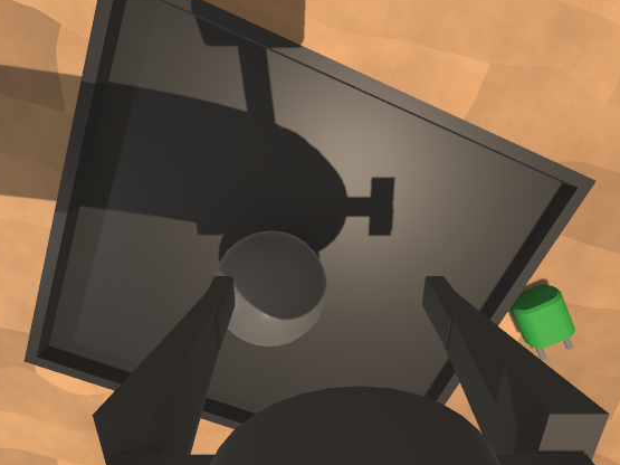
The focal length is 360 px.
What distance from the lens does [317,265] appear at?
0.202 m

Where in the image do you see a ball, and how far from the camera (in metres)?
(274, 287), 0.181 metres

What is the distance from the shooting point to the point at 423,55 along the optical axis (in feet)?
0.672

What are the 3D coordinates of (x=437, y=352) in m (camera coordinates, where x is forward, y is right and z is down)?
(0.268, 0.094, 0.089)

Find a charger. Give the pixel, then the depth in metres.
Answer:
(543,318), 0.236 metres

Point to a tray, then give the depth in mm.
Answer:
[282, 158], 221 mm

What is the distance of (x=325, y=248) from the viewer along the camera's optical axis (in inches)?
9.50

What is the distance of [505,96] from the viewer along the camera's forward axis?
0.696 ft

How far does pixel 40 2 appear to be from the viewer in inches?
7.73

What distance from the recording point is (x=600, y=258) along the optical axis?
0.247 metres

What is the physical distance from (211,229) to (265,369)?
116mm

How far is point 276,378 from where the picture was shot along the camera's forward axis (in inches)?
10.89

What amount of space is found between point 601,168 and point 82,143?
31.7 centimetres

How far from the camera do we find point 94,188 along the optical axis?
22.8 centimetres

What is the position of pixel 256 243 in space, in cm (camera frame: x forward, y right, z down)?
(19.5, -2.9, 0.6)

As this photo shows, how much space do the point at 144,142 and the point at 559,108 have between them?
252 millimetres

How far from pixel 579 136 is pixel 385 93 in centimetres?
12.7

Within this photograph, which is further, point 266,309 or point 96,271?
point 96,271
